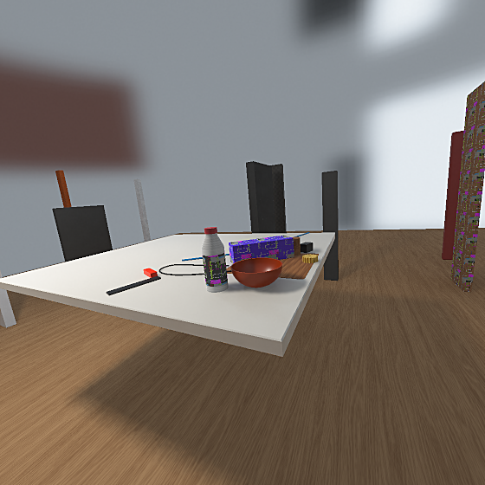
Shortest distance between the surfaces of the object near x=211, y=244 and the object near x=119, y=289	18.2 cm
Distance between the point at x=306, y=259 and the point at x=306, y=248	12.1 cm
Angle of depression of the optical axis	11 degrees
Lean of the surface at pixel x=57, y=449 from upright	90 degrees
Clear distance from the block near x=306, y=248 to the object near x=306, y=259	8.2 cm
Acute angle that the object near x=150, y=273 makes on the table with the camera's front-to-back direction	39 degrees
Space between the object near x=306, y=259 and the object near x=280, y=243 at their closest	4.6 cm
